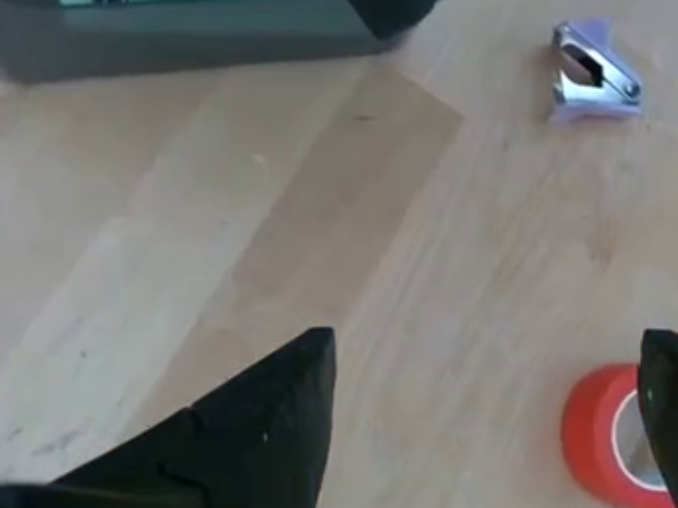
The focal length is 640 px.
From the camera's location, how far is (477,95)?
28.7 cm

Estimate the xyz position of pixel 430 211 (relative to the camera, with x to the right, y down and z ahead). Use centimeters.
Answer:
(4.0, -1.8, 27.1)

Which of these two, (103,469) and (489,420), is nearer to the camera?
(103,469)

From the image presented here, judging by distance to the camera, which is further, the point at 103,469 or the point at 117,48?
the point at 117,48

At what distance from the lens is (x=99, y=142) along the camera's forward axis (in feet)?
0.83

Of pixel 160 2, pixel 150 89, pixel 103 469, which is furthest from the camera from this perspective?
pixel 150 89

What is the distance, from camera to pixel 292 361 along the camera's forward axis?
9.3 centimetres

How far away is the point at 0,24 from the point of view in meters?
0.21

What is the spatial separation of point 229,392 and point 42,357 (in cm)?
17.6

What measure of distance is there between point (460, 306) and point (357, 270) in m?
0.05

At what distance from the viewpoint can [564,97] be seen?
10.61 inches

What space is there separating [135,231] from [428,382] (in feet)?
0.42

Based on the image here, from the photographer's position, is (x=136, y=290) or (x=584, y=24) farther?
(x=584, y=24)

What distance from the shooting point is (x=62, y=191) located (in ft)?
0.81

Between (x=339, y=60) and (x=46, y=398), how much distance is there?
173 millimetres

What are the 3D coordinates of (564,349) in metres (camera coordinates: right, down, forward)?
(0.099, 0.042, 0.269)

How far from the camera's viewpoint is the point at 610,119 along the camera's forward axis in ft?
0.97

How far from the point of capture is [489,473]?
9.96 inches

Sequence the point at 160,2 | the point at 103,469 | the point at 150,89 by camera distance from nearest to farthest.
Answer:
1. the point at 103,469
2. the point at 160,2
3. the point at 150,89

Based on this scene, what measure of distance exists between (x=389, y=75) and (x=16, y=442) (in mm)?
198

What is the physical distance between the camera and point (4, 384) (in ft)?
0.76

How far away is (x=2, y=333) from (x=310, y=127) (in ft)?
0.44

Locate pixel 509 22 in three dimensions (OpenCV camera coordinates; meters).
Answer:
(0.083, -0.112, 0.298)
